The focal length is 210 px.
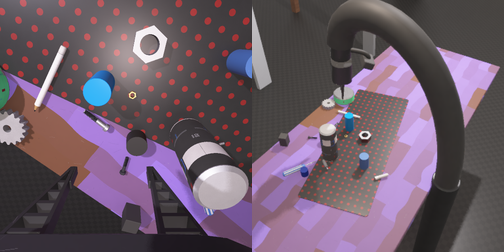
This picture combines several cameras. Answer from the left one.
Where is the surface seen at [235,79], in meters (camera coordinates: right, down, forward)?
(0.153, -0.065, 0.291)

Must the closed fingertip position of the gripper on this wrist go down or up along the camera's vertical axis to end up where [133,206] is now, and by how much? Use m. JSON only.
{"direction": "down", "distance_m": 0.116}

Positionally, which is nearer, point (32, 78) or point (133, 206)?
point (32, 78)

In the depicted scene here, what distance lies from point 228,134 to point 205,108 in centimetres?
5.8

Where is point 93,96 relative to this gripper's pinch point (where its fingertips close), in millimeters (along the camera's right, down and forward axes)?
(-28, -60, 103)

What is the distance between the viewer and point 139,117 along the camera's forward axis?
0.31 metres

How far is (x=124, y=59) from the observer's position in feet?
0.93

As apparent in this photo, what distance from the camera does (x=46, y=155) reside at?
1.128ft

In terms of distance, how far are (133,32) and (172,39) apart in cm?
5.1

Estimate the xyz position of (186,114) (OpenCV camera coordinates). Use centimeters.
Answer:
(9.0, -1.7, 31.1)

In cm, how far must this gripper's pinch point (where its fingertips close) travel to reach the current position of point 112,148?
20.6

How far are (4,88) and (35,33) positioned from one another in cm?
8.5

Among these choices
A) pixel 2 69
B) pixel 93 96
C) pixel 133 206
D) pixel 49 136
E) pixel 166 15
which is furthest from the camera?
pixel 133 206

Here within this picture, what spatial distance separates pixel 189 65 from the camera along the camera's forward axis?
285 millimetres

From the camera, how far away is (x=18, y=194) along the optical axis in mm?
1210

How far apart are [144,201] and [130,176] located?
61 mm

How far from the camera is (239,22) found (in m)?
0.26

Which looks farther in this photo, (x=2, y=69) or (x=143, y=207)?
(x=143, y=207)

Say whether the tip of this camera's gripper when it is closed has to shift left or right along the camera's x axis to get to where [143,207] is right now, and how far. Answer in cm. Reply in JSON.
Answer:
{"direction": "right", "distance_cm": 4.1}

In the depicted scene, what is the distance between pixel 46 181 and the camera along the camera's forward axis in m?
1.17

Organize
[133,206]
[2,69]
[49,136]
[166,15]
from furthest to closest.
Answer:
[133,206] → [49,136] → [2,69] → [166,15]

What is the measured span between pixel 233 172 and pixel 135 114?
15.9 centimetres

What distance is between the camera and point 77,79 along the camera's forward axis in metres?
0.29

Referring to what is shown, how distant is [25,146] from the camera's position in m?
0.34

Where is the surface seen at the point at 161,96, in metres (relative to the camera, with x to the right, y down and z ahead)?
(0.050, -0.043, 0.301)

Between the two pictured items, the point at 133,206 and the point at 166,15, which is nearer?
the point at 166,15

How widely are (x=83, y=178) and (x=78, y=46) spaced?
0.21m
